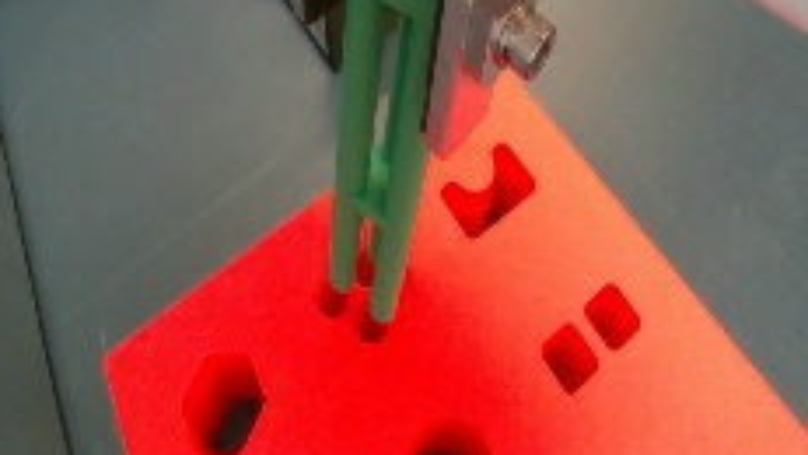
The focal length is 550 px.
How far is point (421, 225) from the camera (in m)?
0.260
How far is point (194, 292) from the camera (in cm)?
25.4
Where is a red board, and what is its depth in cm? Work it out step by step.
Pixel: (543, 344)
Edges: (131, 342), (729, 342)
Apparent size = 729 − 131 = 598 px
True size ≈ 25.6 cm
Depth = focal length × true size ÷ apparent size = 550 × 25.6 ÷ 598 = 23.5 cm
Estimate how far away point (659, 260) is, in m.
0.243
